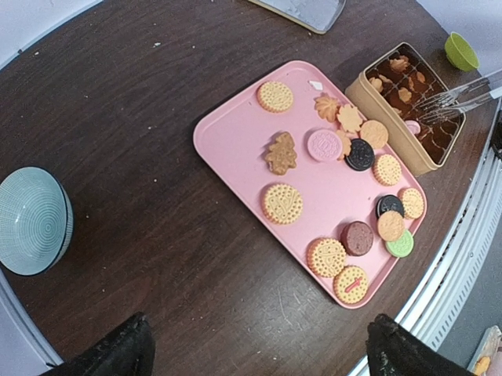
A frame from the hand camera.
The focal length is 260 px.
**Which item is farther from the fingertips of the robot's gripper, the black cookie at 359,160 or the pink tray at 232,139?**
the black cookie

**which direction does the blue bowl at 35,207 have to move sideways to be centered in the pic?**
right

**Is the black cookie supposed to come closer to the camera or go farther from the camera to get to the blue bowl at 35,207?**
closer

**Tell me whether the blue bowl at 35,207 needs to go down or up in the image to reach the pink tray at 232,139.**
up

